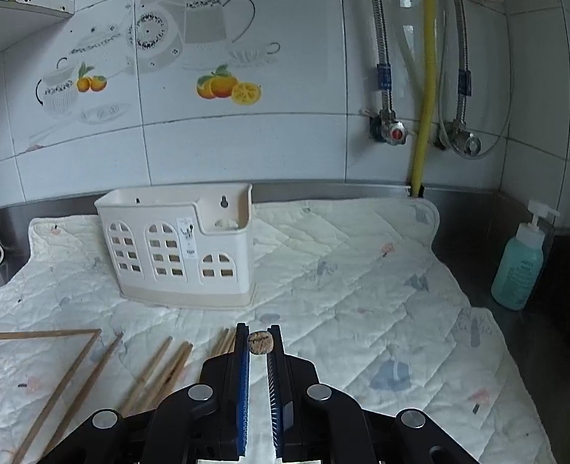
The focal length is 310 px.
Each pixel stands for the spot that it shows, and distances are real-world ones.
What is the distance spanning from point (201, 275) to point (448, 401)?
1.008 ft

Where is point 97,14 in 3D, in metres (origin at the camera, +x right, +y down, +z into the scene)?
(-0.305, -0.388, 0.356)

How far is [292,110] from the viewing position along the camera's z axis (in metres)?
0.45

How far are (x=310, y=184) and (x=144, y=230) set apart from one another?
26.2 cm

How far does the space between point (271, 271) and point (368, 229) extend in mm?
175

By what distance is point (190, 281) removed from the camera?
0.36 metres

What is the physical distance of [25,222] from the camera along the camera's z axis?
497mm

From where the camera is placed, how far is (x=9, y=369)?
23.1 cm

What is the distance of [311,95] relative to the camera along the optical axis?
1.453 feet

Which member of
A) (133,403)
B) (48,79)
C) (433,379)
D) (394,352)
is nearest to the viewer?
(133,403)

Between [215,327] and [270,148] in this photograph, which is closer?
[215,327]

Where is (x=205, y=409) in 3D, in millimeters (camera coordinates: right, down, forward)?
(-19, 43, 63)

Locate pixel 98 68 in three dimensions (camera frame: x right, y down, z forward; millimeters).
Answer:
(-307, -291, 400)

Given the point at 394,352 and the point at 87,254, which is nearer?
the point at 394,352

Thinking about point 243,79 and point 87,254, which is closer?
point 243,79

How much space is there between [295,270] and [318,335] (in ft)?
0.46

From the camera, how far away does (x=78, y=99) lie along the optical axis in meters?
0.42

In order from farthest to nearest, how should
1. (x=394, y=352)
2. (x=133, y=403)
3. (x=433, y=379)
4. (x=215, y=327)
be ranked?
(x=215, y=327), (x=394, y=352), (x=433, y=379), (x=133, y=403)

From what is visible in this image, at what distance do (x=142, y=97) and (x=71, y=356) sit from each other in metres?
0.40

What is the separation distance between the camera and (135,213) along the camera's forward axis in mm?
321

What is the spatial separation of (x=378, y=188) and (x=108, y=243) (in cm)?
40.9

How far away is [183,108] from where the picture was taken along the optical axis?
0.45 meters

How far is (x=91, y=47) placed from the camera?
0.38 meters
